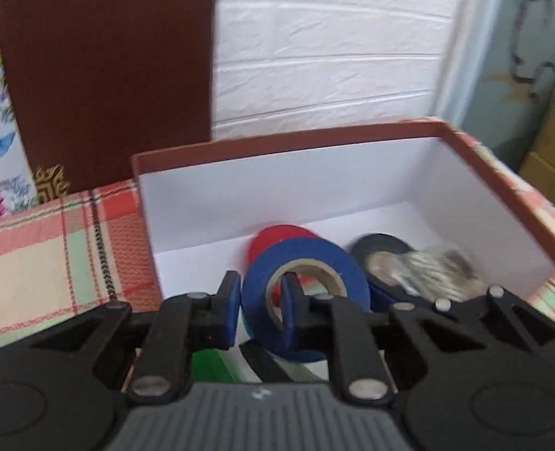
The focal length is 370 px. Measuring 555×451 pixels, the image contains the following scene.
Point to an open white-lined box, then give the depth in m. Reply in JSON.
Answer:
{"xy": [284, 145], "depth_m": 0.267}

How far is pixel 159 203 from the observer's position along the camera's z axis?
0.835 feet

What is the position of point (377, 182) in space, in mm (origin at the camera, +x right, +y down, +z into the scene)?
(96, -40, 343)

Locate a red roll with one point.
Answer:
(275, 234)

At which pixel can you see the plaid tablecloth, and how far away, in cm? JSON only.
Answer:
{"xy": [22, 251], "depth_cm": 27.4}

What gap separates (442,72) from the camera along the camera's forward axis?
2.014 ft

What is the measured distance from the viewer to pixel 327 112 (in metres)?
0.52

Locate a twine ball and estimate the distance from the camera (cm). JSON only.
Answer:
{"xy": [432, 271], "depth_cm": 27.9}

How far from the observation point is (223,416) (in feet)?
0.18

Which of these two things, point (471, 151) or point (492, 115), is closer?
point (471, 151)

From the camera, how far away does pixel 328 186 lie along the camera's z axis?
12.53 inches

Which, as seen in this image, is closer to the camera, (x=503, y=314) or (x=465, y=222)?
(x=503, y=314)

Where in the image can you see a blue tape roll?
(307,267)

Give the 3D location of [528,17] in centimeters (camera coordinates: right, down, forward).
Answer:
(64.3, -49.8, 65.0)

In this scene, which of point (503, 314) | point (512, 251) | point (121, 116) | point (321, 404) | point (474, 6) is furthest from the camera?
point (474, 6)

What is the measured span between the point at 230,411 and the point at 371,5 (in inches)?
20.41

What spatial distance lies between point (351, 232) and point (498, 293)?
21.4cm

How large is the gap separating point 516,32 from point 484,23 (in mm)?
236

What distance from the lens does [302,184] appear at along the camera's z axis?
11.88 inches

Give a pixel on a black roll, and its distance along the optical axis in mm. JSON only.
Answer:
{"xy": [378, 247], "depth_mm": 318}

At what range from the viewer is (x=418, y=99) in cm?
62.8

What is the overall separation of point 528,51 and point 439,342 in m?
1.05

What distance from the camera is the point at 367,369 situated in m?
0.07
